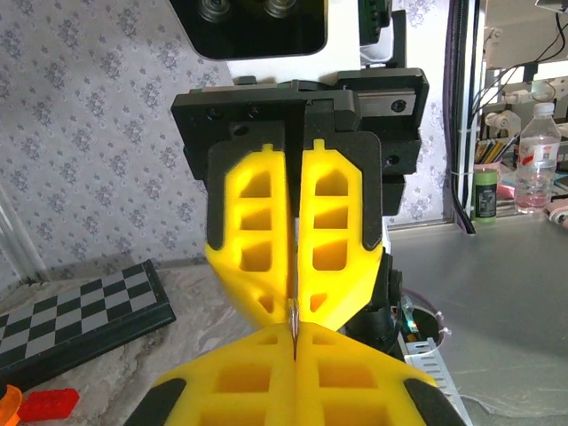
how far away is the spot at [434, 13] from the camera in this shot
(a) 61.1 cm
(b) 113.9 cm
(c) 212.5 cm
a

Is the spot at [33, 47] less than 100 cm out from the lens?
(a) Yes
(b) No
a

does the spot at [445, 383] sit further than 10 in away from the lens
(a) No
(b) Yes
b

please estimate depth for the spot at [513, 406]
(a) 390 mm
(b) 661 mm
a

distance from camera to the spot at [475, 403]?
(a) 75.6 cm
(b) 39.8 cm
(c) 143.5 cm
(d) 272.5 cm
b

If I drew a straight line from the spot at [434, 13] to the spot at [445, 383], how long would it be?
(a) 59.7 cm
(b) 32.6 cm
a

